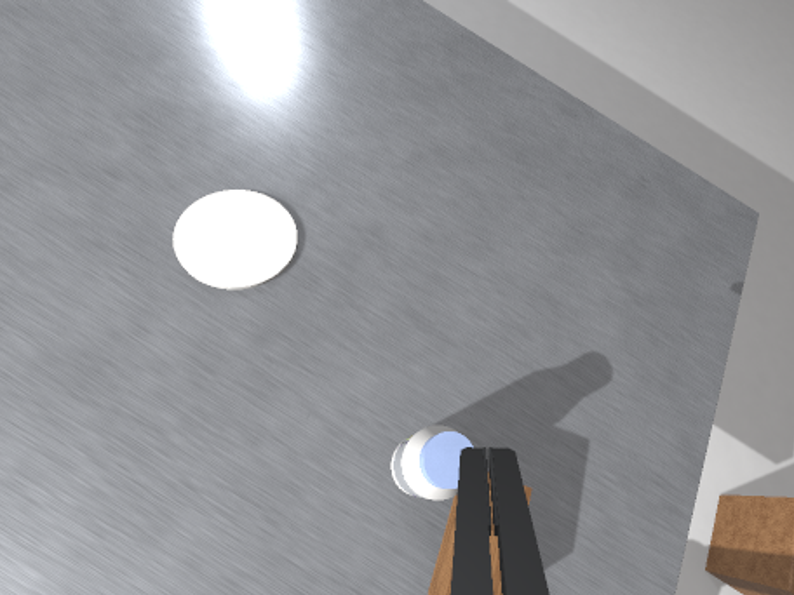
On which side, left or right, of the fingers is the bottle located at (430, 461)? Left!
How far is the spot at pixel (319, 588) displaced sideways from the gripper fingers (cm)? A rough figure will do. Estimate: 9 cm to the left.
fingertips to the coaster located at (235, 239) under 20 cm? no
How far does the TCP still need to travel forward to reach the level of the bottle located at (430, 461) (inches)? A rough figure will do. 2 in or so.
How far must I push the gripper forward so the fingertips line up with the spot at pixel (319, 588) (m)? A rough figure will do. Approximately 0.03 m.
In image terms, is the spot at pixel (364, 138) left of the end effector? yes
